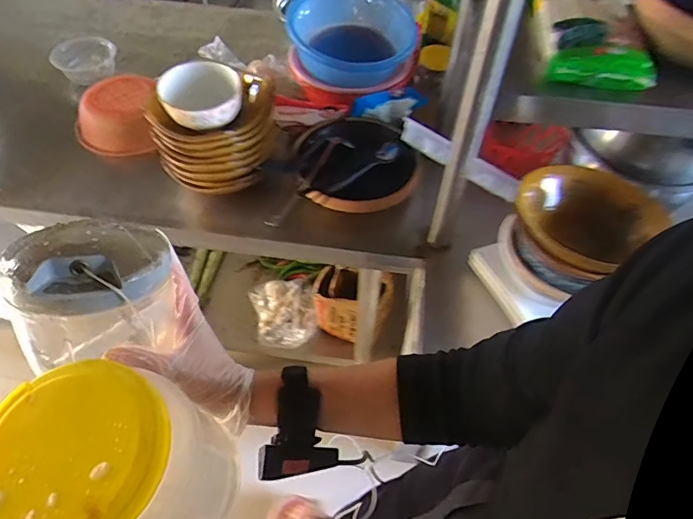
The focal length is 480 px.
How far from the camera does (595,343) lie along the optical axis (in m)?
0.271

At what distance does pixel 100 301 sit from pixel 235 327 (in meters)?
1.022

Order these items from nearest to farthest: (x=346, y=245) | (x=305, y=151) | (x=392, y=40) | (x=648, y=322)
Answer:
(x=648, y=322)
(x=346, y=245)
(x=305, y=151)
(x=392, y=40)

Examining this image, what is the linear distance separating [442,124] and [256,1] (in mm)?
1950

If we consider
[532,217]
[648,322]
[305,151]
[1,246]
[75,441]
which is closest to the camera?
[648,322]

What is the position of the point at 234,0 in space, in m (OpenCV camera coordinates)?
(-0.549, -1.266, 2.359)

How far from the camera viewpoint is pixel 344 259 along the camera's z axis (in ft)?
2.796

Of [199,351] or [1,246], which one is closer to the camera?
[199,351]

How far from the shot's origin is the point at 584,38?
611 millimetres

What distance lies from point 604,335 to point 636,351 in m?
0.017

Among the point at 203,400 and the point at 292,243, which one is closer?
the point at 203,400

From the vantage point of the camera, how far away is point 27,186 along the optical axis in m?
0.894

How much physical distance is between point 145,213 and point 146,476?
2.109ft

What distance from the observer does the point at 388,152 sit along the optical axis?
0.921m

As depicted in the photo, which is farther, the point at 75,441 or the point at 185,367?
the point at 185,367

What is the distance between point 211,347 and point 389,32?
0.882 metres

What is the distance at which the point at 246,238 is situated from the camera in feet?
2.758

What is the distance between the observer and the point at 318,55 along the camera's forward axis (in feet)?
3.027

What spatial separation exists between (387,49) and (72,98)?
73.3cm

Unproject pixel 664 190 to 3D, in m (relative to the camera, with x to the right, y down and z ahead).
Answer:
(0.498, -0.109, 0.756)

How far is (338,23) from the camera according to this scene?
1082mm

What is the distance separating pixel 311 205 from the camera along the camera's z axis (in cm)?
82.9

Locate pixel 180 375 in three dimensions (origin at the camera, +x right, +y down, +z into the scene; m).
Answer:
(-0.137, 0.096, 0.398)
